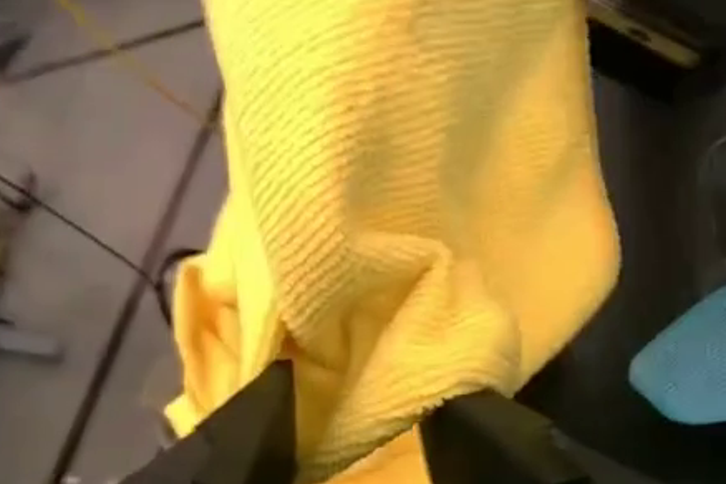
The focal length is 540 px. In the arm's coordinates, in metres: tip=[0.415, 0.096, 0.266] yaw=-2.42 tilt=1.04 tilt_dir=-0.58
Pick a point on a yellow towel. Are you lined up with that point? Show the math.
Yellow towel: pixel (360, 431)
Spot straight below the gripper: (360, 394)
Error right in the picture ≈ 0.001 m
Error up in the picture ≈ -0.010 m
Picture right, in the arm's axes = (cos(yaw), sin(yaw)) = (cos(-2.42), sin(-2.42)) = (-0.751, -0.661)
Picture up, in the arm's axes = (-sin(yaw), cos(yaw)) = (0.661, -0.751)
Move = error right * picture right + error up * picture up = 0.001 * (-0.751, -0.661) + (-0.010) * (0.661, -0.751) = (-0.007, 0.007) m
New position = tip + move = (0.415, 0.096) + (-0.007, 0.007) = (0.408, 0.103) m
Distance to move = sqrt((-0.007)^2 + 0.007^2) = 0.010 m
Lined up (within 0.02 m)? 0.010 < 0.02, so yes
